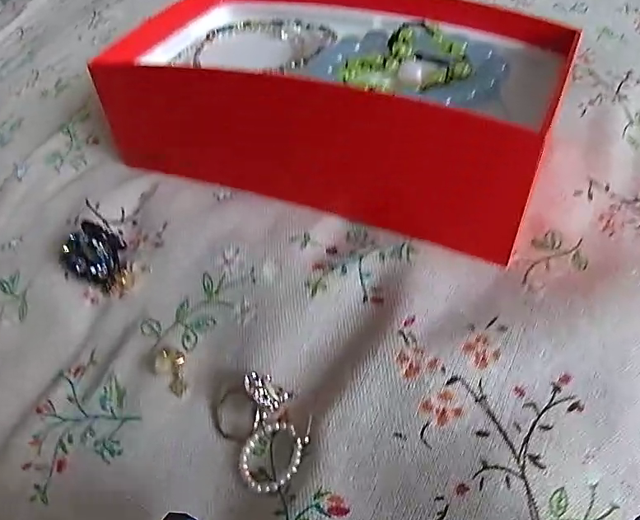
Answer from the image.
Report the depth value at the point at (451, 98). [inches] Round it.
approximately 7 inches
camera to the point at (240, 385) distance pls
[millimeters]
approximately 149 millimeters
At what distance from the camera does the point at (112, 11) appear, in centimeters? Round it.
approximately 36 centimeters
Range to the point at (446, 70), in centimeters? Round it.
approximately 18 centimeters
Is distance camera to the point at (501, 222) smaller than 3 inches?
no
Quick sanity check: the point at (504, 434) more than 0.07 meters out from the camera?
yes
